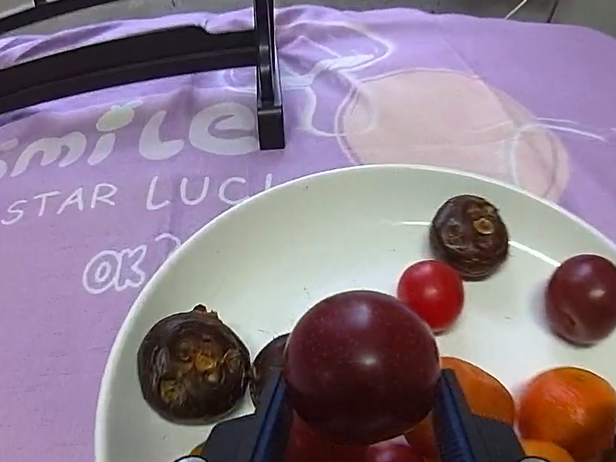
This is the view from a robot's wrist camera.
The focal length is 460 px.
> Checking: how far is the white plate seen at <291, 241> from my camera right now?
The depth is 22.0 centimeters.
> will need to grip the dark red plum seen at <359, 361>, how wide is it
Maybe 3.6 centimeters.
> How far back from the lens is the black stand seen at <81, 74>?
Roughly 29.0 centimeters from the viewpoint.
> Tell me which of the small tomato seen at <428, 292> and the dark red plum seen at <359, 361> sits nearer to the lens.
The dark red plum, I think.
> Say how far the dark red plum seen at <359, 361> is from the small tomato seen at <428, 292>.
Just about 10.2 centimeters.
